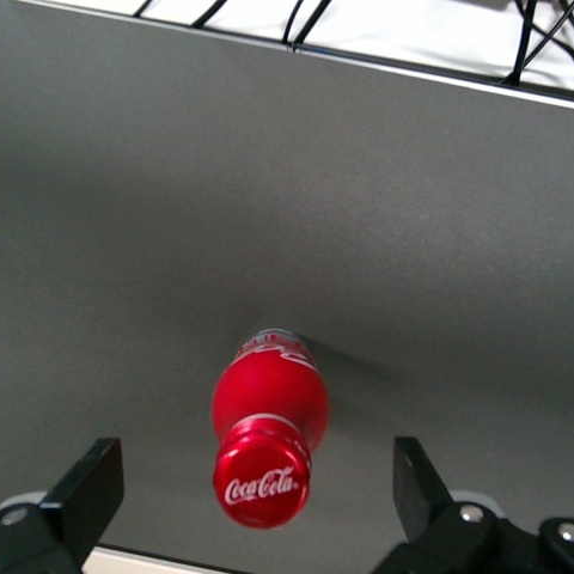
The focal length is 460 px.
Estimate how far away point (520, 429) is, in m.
0.315
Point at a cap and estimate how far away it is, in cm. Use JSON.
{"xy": [261, 477], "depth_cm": 13.9}
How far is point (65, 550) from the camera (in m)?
0.084
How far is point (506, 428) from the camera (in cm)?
31.5
